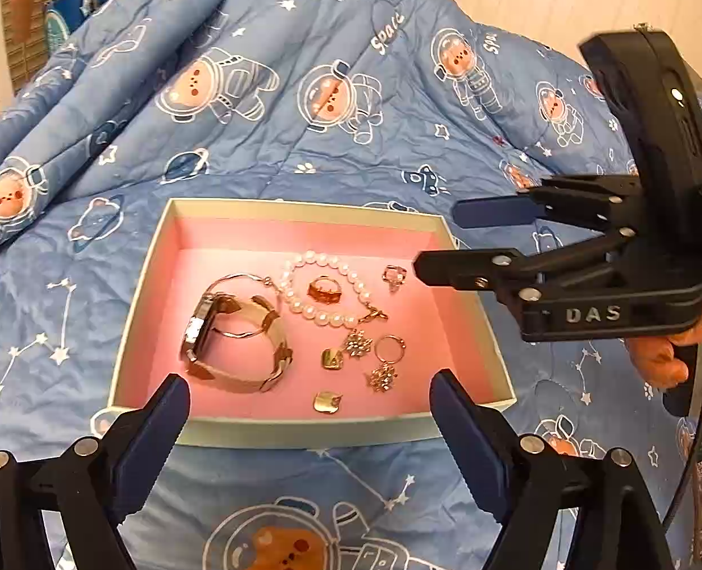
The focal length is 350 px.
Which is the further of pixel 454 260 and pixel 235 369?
pixel 235 369

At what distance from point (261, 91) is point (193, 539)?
1.152ft

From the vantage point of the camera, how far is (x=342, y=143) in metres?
0.350

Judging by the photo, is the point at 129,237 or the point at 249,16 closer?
the point at 129,237

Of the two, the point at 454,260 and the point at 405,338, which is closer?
the point at 454,260

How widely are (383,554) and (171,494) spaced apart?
0.111 metres

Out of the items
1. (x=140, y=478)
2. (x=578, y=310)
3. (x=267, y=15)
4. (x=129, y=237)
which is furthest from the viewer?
(x=267, y=15)

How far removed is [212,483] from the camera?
143 millimetres

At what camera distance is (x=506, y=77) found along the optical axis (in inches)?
16.02

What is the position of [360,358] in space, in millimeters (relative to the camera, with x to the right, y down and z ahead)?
(7, 46, 216)

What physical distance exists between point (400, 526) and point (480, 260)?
140 millimetres

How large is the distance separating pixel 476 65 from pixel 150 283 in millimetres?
456

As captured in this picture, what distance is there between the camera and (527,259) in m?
0.124

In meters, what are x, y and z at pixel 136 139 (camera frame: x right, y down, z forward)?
(-0.189, -0.132, 0.249)

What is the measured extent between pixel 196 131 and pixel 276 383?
0.238 m

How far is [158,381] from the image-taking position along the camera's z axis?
0.564 feet

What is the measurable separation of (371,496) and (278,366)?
89 mm

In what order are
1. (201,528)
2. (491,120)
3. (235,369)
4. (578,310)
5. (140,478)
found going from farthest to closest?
(491,120)
(235,369)
(201,528)
(578,310)
(140,478)

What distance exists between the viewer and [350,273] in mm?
253

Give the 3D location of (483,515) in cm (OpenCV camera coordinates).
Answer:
(8.3, 13.5, 16.2)

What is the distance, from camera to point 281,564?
12.5cm

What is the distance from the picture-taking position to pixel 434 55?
361 millimetres

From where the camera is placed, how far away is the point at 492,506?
66 mm
